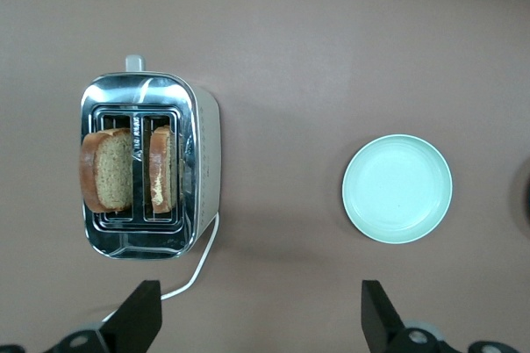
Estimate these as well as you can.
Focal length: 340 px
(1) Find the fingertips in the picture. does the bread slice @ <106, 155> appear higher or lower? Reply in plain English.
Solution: In the picture, the bread slice @ <106, 155> appears higher than the fingertips.
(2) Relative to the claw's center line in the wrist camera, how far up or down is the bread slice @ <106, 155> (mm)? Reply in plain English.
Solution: Moving 42 mm up aligns it.
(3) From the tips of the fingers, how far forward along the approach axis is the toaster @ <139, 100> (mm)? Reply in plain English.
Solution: 278 mm forward.
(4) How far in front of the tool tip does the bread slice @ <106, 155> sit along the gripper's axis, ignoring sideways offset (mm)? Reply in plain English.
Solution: It's 257 mm.
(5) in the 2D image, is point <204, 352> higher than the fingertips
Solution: No.
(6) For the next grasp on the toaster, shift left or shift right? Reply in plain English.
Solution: Left, I think.
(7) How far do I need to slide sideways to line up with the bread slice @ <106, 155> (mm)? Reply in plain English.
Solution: Should be 209 mm to the left.
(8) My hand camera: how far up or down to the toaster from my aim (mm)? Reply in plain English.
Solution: I'd say 111 mm up.
